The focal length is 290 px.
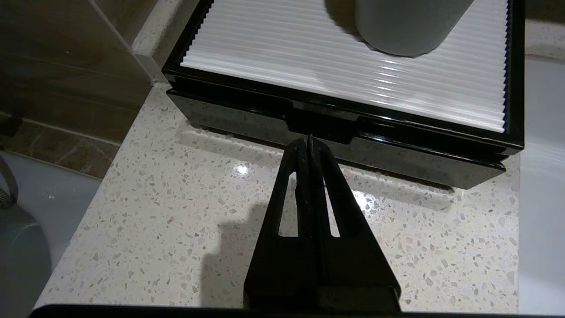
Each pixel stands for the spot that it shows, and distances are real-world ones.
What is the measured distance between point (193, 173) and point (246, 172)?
43 mm

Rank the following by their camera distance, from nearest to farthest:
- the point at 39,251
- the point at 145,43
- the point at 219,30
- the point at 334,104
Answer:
1. the point at 334,104
2. the point at 219,30
3. the point at 145,43
4. the point at 39,251

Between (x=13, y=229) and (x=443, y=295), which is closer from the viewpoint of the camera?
(x=443, y=295)

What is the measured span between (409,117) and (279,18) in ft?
0.355

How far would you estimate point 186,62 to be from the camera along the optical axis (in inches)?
7.30

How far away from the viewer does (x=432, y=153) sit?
0.166 meters

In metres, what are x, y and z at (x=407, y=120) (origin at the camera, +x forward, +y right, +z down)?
(0.160, 0.069, -0.023)

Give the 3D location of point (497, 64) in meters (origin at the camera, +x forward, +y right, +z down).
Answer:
(0.173, 0.130, -0.059)

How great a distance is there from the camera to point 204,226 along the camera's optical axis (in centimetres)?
21.4

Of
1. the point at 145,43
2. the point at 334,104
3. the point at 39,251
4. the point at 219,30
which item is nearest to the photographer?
the point at 334,104

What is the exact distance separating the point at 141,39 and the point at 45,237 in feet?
1.402

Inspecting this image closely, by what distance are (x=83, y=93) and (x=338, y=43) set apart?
31.8 centimetres

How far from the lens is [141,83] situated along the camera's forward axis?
273 mm

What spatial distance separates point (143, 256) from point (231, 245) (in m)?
0.066

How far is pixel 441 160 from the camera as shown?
17.1cm

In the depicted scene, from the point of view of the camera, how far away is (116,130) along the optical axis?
1.546 feet

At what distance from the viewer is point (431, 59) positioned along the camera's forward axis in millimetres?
175

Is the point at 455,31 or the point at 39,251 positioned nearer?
the point at 455,31

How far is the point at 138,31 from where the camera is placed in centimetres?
22.8

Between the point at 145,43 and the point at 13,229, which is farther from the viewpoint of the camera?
the point at 13,229

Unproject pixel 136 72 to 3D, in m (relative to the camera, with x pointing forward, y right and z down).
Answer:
(0.256, -0.130, -0.080)

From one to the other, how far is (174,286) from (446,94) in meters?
0.214

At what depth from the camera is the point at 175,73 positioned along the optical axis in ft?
0.594
